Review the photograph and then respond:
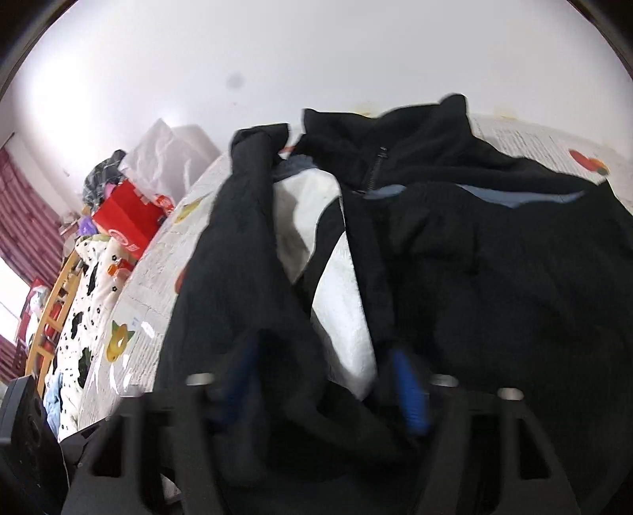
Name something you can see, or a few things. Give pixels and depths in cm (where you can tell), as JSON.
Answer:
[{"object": "red bag", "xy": [127, 222], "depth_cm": 55.4}, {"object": "spotted cloth", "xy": [79, 293]}, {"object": "zipped collar", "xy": [380, 159]}]

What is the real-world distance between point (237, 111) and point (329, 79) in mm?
215

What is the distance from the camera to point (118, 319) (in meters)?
0.298

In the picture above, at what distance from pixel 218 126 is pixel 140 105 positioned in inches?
11.97

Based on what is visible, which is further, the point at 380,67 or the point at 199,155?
the point at 199,155

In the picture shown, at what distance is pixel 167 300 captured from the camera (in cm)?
26.6

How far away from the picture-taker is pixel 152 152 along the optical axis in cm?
44.5

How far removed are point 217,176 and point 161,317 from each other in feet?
0.937

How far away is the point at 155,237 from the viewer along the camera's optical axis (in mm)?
388

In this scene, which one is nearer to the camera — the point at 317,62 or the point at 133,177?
the point at 317,62

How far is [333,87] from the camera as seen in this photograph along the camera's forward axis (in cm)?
32.6

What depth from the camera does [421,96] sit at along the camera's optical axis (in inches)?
11.26

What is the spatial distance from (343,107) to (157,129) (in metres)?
0.437

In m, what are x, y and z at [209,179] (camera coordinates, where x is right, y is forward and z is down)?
(-0.221, 0.430, -0.176)

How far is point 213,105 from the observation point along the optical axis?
0.415 meters

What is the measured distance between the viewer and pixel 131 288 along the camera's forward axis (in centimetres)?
32.9

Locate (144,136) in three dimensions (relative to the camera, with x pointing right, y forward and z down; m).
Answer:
(-0.422, 0.413, -0.315)

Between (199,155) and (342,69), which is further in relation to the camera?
(199,155)
